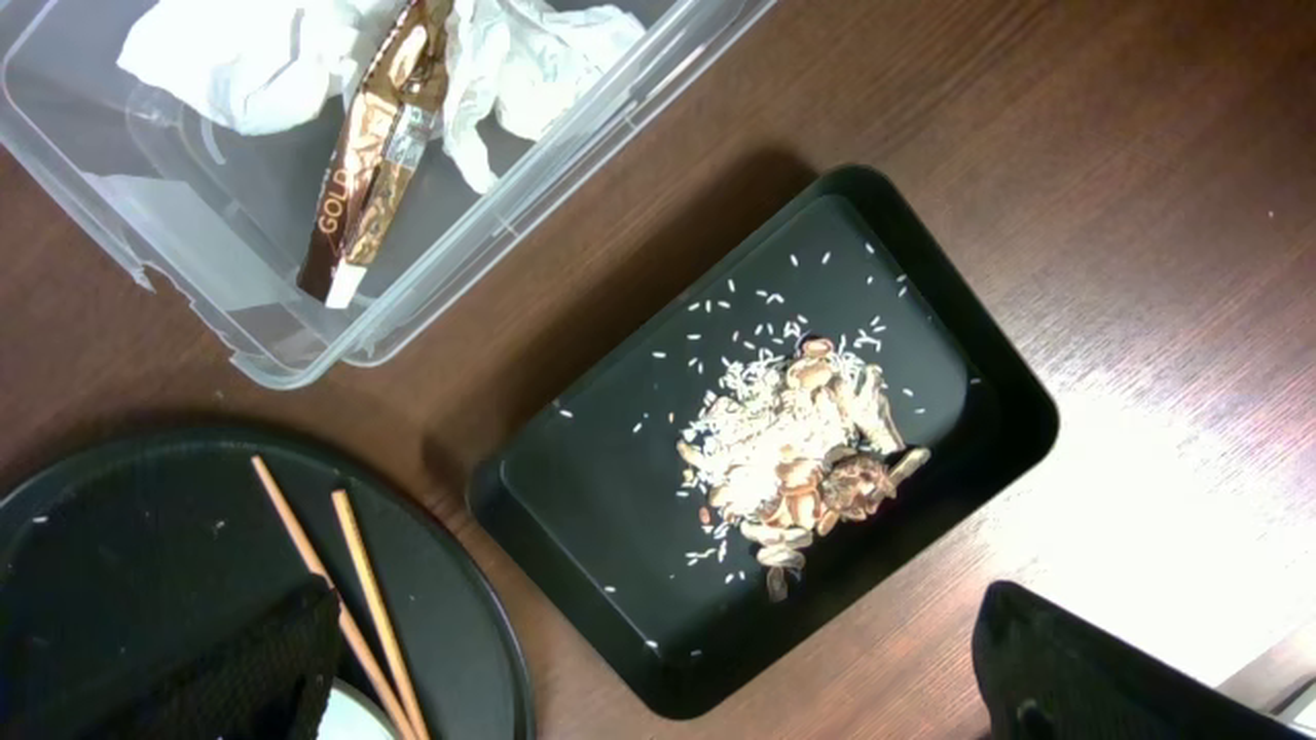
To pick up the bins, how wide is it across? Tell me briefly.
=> 191 millimeters
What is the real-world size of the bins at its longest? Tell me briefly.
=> It's about 279 millimeters long.
